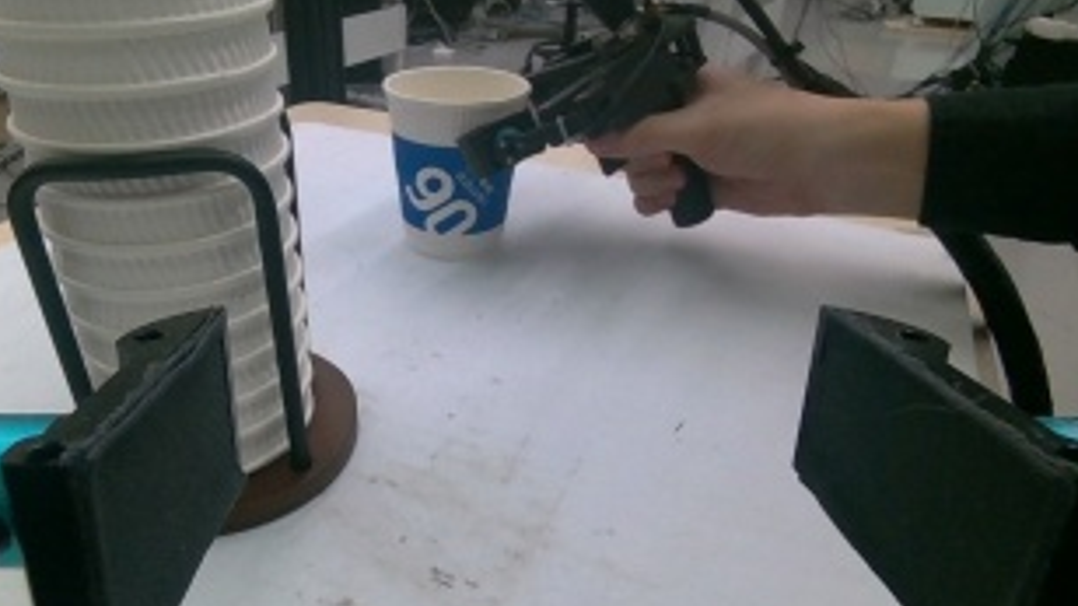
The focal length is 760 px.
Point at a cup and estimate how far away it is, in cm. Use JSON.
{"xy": [460, 106], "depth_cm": 38.1}
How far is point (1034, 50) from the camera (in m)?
2.171
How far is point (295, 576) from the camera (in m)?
0.243
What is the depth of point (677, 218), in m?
0.434
